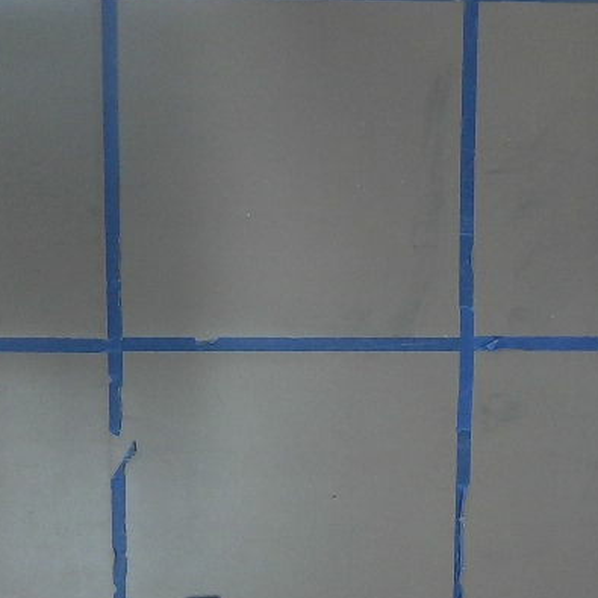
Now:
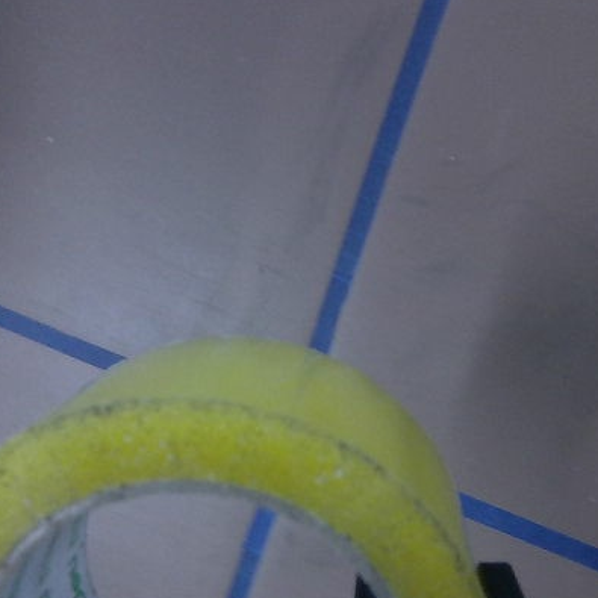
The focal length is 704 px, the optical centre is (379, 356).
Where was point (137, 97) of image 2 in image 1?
[296, 168]
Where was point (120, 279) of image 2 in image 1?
[320, 287]
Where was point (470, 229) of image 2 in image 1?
[531, 177]
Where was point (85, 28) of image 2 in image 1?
[248, 135]
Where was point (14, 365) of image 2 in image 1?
[261, 374]
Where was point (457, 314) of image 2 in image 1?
[541, 230]
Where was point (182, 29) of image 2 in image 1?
[314, 116]
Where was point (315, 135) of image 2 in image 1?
[420, 153]
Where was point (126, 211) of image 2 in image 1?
[311, 242]
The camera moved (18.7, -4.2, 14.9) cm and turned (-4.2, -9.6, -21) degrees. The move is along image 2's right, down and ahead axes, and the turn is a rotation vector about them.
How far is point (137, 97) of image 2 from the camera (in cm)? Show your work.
Same point in image 1: (296, 168)
Lens distortion: small
Without the rotation = (296, 168) rotated by (4.2, 9.6, 21) degrees = (496, 116)
Shift in x = 496 - 137 = 359 px
Pixels from centre = 496 - 379 = 117 px
Depth = (focal length * move right - pixels from centre * move ahead) / shift = (704 * 18.7 - 117 * 14.9) / 359 = (13164.8 - 1743.3) / 359 = 11421.5 / 359 = 31.8 cm
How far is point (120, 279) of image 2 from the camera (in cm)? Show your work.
Same point in image 1: (320, 287)
Lens distortion: small
Without the rotation = (320, 287) rotated by (4.2, 9.6, 21) degrees = (474, 240)
Shift in x = 474 - 120 = 354 px
Pixels from centre = 474 - 379 = 95 px
Depth = (focal length * move right - pixels from centre * move ahead) / shift = (704 * 18.7 - 95 * 14.9) / 354 = (13164.8 - 1415.5) / 354 = 11749.3 / 354 = 33.2 cm
